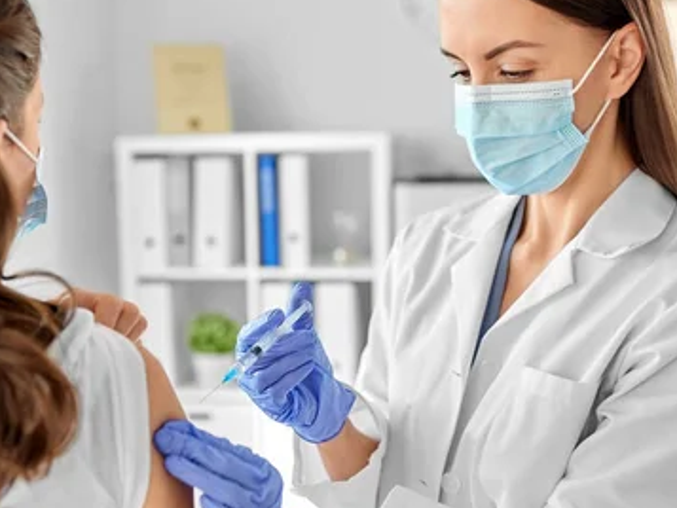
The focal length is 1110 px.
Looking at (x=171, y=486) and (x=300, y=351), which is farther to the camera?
(x=300, y=351)

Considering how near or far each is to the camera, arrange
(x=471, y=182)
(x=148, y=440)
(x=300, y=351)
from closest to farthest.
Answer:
(x=148, y=440), (x=300, y=351), (x=471, y=182)

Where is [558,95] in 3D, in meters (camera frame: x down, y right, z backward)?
(-0.18, 0.25, -1.29)

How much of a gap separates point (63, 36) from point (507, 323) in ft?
6.76

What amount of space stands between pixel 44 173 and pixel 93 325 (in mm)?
2095

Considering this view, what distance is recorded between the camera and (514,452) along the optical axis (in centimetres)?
123

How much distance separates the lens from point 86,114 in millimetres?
3178

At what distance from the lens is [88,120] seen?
3189mm

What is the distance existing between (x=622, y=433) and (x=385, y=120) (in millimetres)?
2240

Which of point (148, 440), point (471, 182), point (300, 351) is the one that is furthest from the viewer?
point (471, 182)

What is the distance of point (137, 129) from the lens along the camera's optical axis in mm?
3426

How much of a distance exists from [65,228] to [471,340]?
192 centimetres

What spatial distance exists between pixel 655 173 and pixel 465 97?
24 centimetres

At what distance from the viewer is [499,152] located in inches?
53.2

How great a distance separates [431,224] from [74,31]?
1.87 metres

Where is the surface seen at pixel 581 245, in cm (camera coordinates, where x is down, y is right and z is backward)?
(-1, 28, -131)

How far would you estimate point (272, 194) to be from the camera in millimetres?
3064

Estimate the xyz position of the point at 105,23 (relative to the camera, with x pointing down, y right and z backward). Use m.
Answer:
(-0.69, -0.70, -3.32)

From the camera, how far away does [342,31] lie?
3288mm

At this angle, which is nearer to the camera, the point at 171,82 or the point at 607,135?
the point at 607,135

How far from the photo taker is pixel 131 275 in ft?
10.3

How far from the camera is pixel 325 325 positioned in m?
3.05
